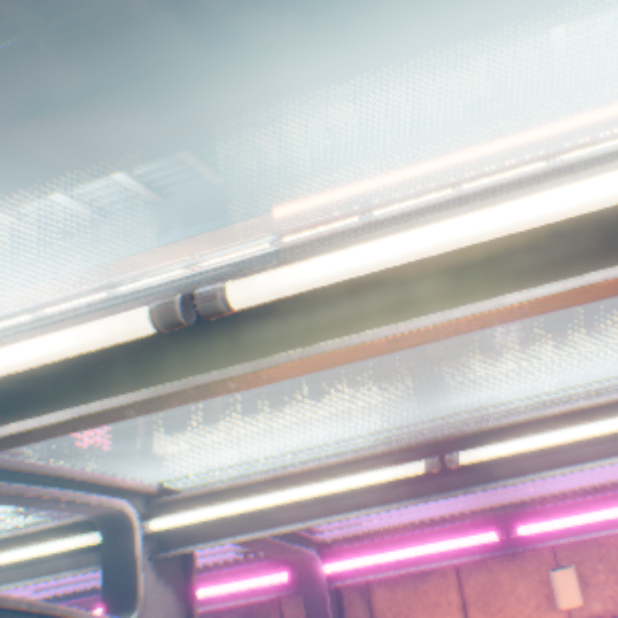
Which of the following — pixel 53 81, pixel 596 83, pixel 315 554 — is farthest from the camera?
pixel 596 83

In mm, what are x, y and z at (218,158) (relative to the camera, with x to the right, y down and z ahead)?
(-2105, -3747, 16273)

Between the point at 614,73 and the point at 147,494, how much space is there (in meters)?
13.3

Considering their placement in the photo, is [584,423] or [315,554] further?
[315,554]

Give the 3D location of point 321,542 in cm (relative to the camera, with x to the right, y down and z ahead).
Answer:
(20, 269, 767)

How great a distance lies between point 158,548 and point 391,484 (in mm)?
1872

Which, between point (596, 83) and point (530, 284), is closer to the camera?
point (530, 284)

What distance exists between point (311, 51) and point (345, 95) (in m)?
1.41

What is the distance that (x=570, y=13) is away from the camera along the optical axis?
407 inches

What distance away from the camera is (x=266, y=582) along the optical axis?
785 centimetres

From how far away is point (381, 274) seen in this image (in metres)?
1.91

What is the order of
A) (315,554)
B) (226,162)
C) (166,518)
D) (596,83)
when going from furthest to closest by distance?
(226,162)
(596,83)
(315,554)
(166,518)

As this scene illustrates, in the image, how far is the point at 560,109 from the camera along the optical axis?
13.7 metres

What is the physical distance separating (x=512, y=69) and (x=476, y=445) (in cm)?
1209

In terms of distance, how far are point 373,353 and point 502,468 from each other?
281 centimetres

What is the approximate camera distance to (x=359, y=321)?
190cm

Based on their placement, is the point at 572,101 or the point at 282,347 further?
the point at 572,101

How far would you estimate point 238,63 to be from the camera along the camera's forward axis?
35.9ft

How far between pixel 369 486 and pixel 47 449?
3652 centimetres

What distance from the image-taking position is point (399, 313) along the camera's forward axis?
6.08 feet

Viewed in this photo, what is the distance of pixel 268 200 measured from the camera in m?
16.3

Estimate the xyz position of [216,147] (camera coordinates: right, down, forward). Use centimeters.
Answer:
(-210, -389, 1585)

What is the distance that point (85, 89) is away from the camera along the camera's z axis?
11699 millimetres
